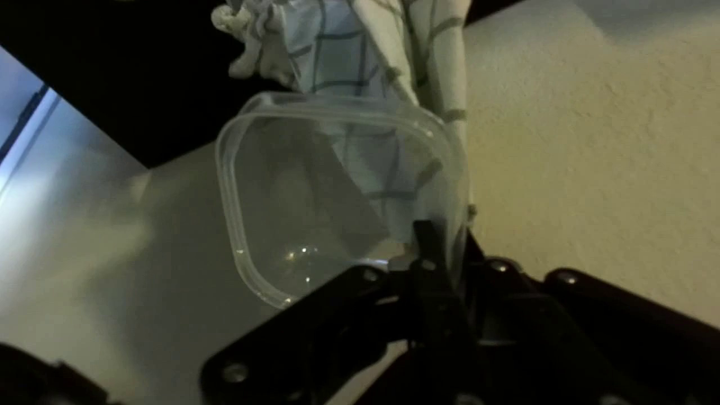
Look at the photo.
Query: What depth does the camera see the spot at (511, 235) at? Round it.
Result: Roughly 31 cm.
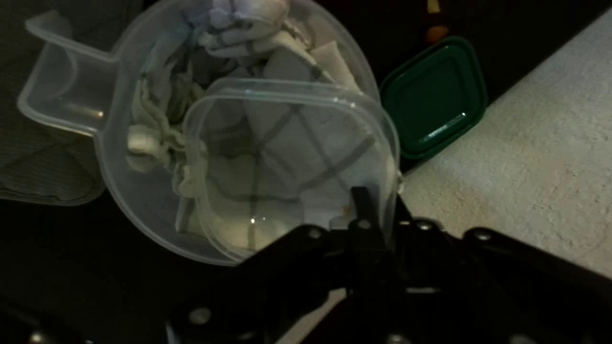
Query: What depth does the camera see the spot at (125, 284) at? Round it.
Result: Roughly 31 cm.
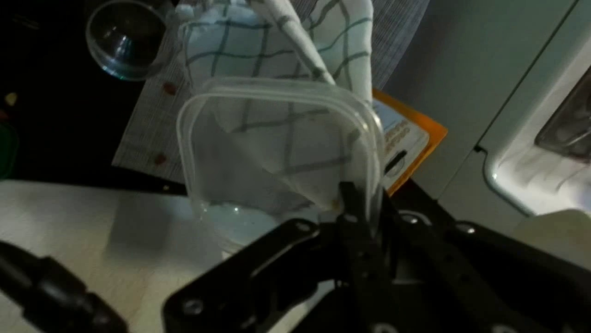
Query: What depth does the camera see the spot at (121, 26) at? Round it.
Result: Roughly 38 cm.
